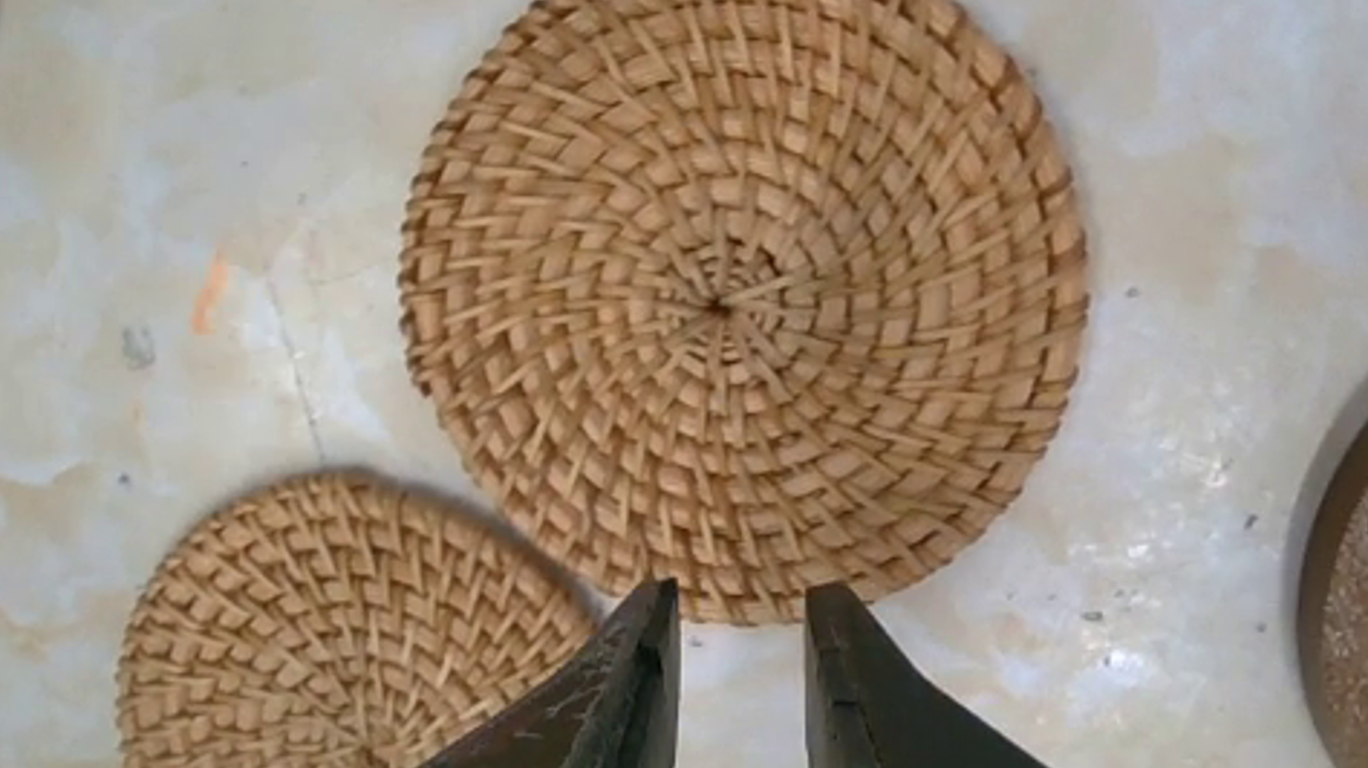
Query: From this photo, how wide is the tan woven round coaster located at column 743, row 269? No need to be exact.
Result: 0.11 m.
